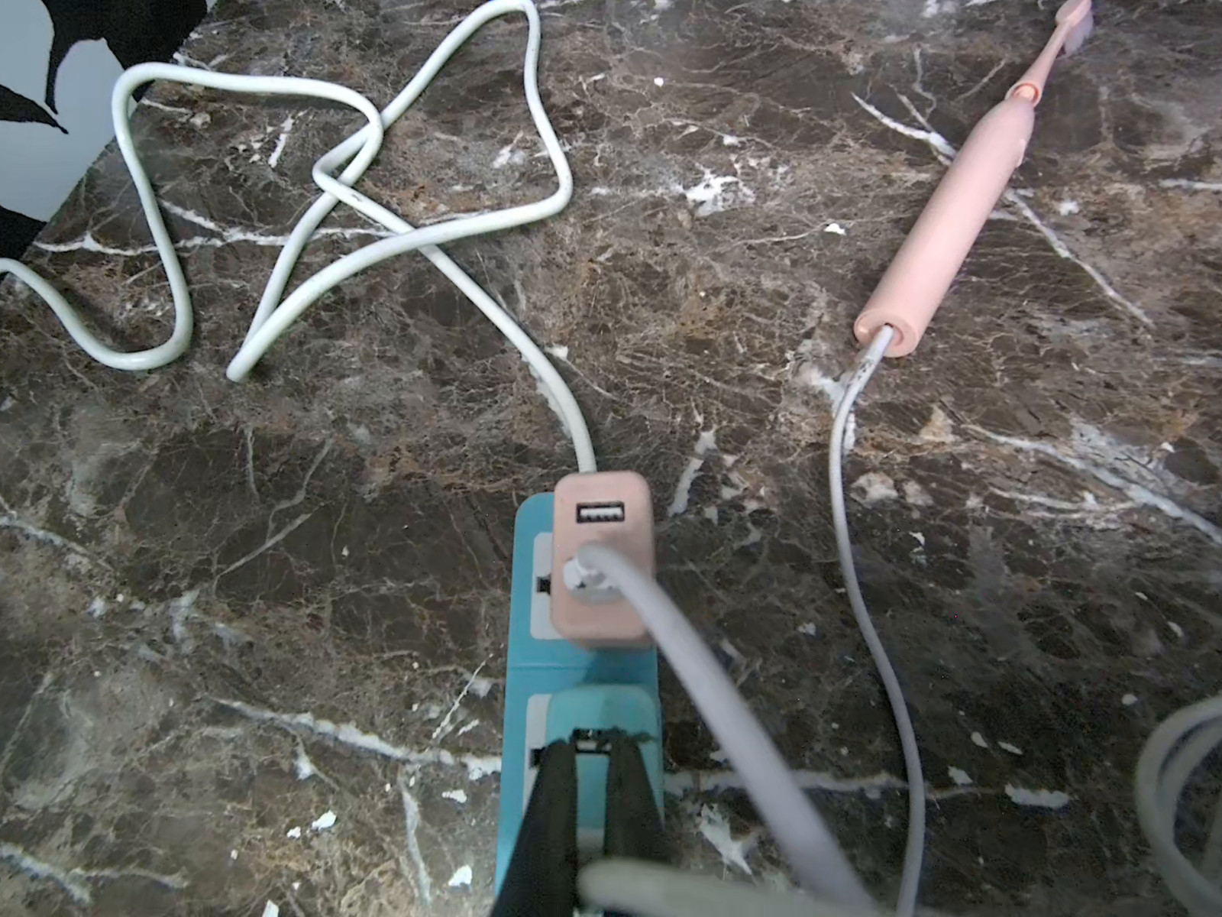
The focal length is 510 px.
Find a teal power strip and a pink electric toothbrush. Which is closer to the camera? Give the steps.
Teal power strip: pixel (525, 698), depth ~ 16.2 cm
Pink electric toothbrush: pixel (946, 214), depth ~ 21.7 cm
Depths: 16.2 < 21.7
Answer: teal power strip
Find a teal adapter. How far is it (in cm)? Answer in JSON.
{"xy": [598, 710], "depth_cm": 12.3}
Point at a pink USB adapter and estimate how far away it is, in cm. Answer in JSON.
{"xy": [604, 615], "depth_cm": 12.2}
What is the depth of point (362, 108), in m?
0.296
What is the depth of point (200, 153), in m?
0.324
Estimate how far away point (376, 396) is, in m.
0.246
